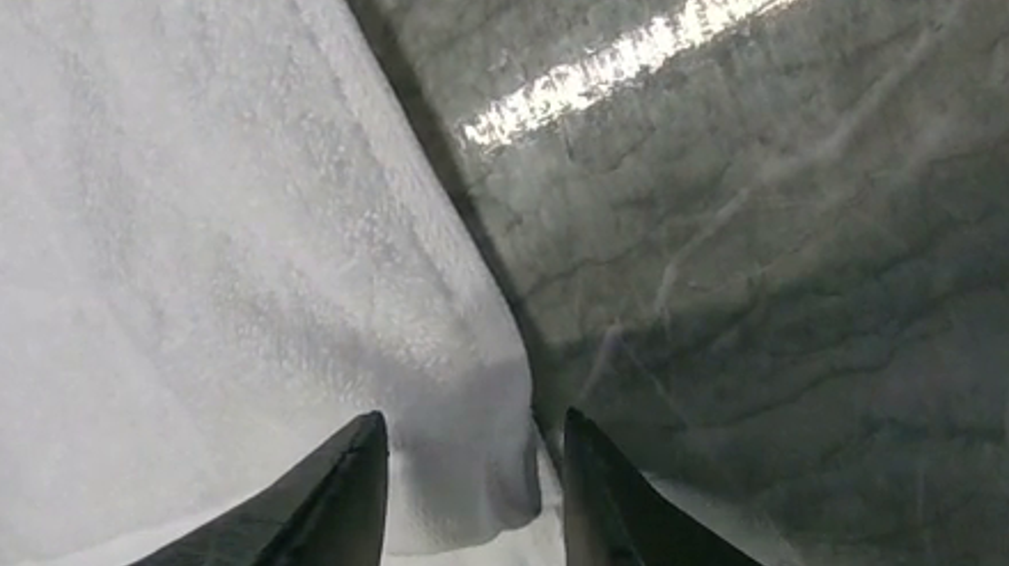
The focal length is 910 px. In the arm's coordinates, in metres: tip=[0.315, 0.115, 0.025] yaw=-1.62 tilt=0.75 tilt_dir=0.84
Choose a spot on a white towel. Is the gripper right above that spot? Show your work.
White towel: at (106, 228)
Spot straight below the gripper: (508, 414)
Gap right in the picture: about -0.104 m
Gap up in the picture: about 0.016 m
Picture right, in the arm's axes = (cos(yaw), sin(yaw)) = (cos(-1.62), sin(-1.62)) = (-0.049, -0.999)
Picture up, in the arm's axes = (-sin(yaw), cos(yaw)) = (0.999, -0.049)
Move = gap right * picture right + gap up * picture up = -0.104 * (-0.049, -0.999) + 0.016 * (0.999, -0.049) = (0.021, 0.103) m
Target = tip + move = (0.315, 0.115) + (0.021, 0.103) = (0.336, 0.218) m
Distance to move = sqrt(0.021^2 + 0.103^2) = 0.105 m
Lined up (within 0.02 m)? 0.105 >= 0.02, so no
